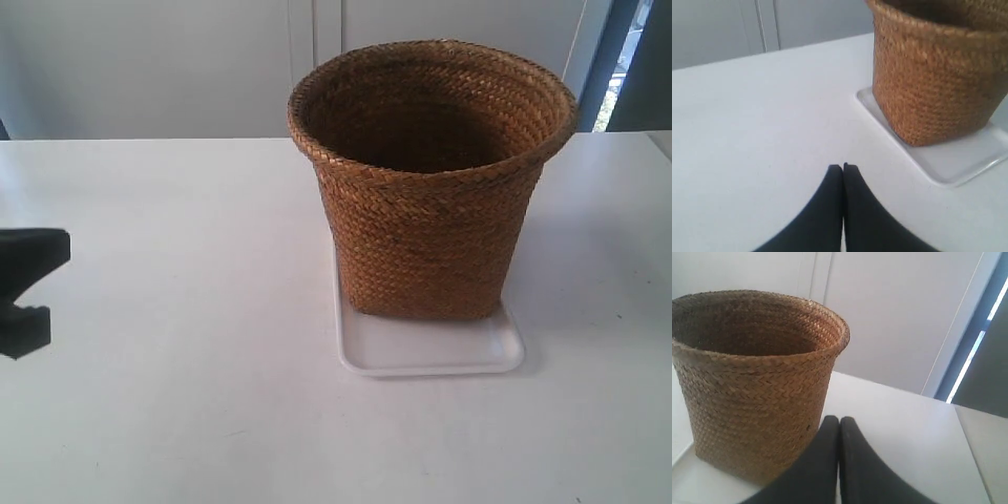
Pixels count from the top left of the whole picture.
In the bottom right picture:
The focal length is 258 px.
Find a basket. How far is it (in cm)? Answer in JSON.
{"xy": [756, 383], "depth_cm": 28.8}
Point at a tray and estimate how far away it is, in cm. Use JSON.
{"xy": [682, 475], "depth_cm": 39.4}
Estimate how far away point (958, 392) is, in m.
0.96
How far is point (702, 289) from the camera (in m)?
1.16
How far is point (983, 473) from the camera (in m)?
0.51
